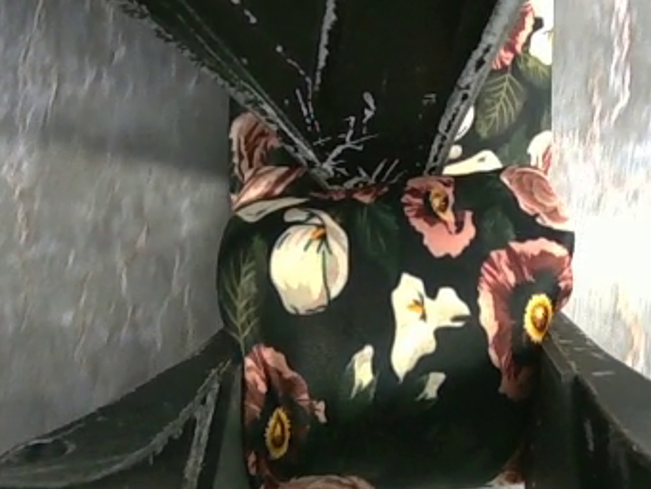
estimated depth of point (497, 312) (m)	0.118
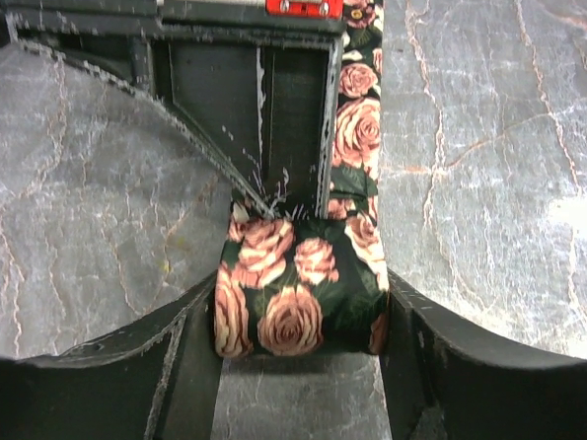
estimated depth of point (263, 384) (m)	0.147
